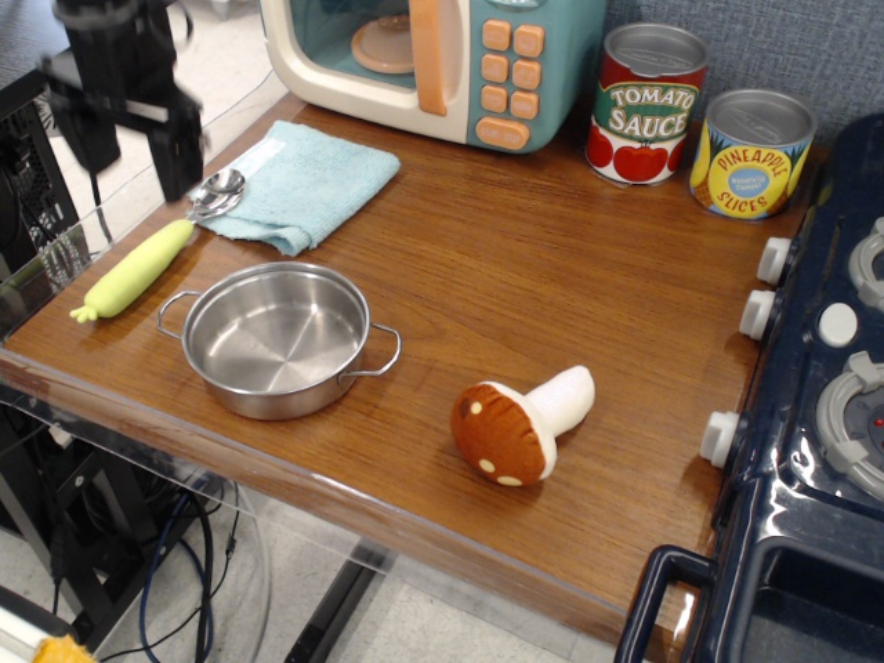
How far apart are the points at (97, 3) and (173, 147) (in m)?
0.076
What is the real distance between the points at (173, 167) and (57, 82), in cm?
8.3
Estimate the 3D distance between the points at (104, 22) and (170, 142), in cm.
6.5
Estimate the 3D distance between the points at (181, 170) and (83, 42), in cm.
8.2
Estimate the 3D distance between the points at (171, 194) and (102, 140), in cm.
6.2
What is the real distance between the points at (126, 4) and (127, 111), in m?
0.065
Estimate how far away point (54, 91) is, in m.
0.459
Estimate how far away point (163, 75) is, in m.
0.450
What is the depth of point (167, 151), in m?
0.442
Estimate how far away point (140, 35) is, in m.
0.427
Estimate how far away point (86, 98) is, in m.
0.463
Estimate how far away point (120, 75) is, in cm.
42.4
